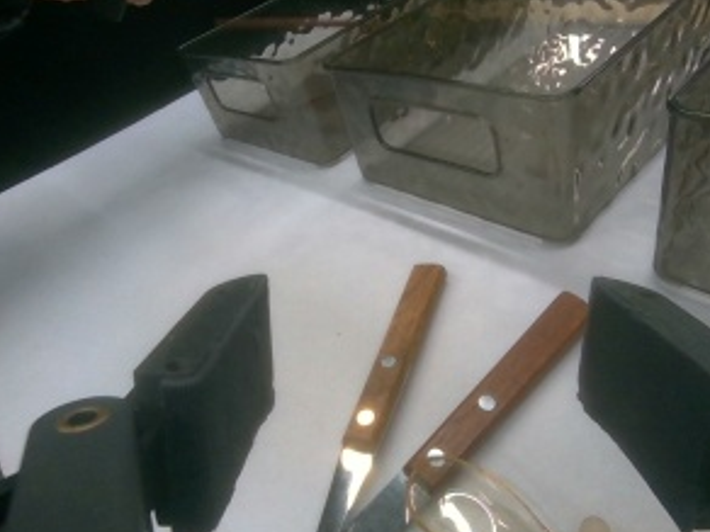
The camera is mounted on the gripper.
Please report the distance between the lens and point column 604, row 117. around 22.1cm
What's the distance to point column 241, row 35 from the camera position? around 45.0cm
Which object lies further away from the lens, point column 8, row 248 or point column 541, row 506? point column 8, row 248
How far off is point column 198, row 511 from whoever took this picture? around 7.1cm
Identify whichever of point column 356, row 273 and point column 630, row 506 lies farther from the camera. point column 356, row 273
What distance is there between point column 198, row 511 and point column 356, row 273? around 20.8cm
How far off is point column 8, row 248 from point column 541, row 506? around 41.7cm
